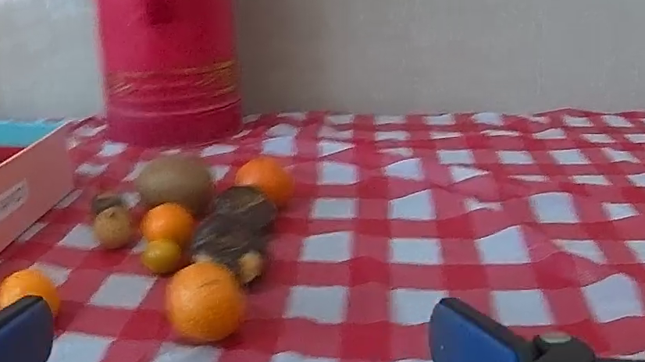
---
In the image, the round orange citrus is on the left.
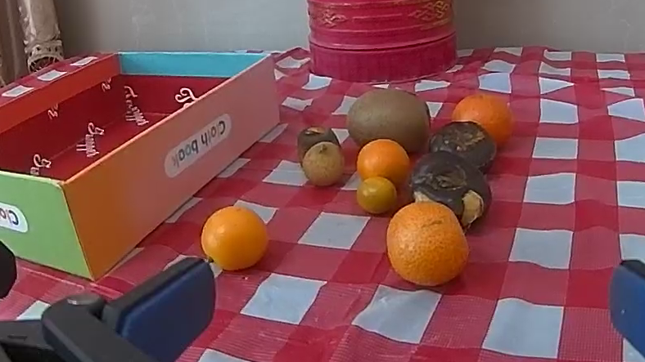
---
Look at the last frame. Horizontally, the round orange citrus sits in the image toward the right.
